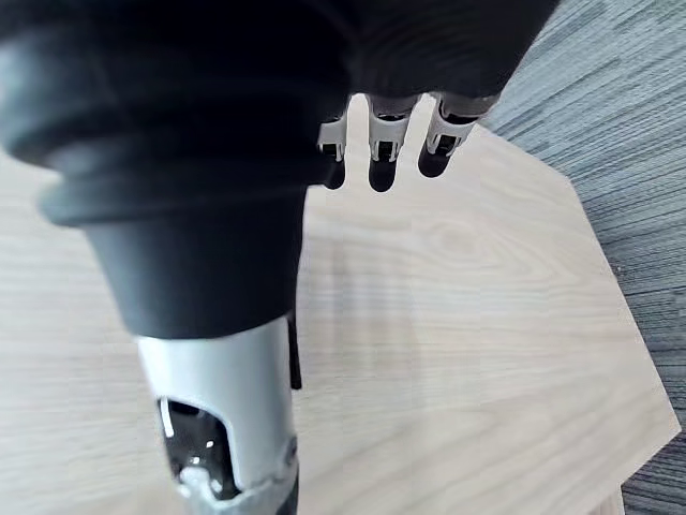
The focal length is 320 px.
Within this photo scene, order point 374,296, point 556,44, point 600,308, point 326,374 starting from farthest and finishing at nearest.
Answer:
point 556,44 > point 600,308 > point 374,296 > point 326,374

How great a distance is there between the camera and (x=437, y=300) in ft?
0.90

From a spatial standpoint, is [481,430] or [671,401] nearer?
[481,430]

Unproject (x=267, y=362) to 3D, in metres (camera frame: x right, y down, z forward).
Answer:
(-0.013, 0.018, 0.064)

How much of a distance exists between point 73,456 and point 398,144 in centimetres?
20.2

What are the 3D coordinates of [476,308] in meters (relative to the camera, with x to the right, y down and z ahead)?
(0.132, 0.035, 0.298)

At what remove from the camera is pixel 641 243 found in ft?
1.78

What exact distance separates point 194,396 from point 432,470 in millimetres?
200

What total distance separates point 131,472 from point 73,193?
0.14m

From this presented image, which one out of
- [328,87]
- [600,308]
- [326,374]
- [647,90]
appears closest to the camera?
[328,87]

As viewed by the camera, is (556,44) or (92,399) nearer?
(92,399)

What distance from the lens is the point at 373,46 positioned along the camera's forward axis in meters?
0.07

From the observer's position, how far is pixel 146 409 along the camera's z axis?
14.2 centimetres

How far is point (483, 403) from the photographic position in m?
0.26

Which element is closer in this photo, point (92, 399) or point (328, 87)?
point (328, 87)

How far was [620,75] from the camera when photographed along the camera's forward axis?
578mm

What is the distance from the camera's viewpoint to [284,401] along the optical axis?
0.219 ft

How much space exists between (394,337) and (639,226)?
584 millimetres

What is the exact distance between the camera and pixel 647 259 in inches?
21.08

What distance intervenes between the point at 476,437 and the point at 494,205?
269 millimetres

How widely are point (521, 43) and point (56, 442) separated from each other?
20.7cm

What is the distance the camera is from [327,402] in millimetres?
187

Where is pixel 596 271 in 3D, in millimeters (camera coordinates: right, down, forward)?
(397, 2, 483)
